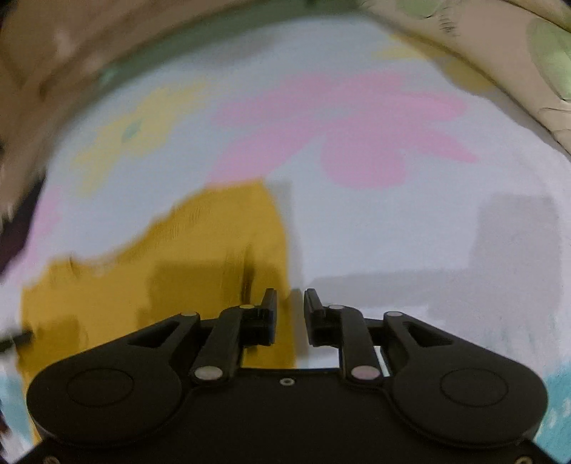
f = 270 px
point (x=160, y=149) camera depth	31 cm
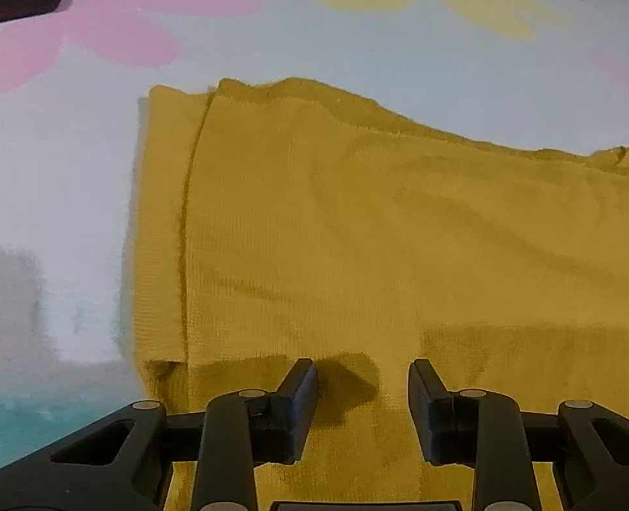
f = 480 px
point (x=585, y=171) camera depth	26 cm
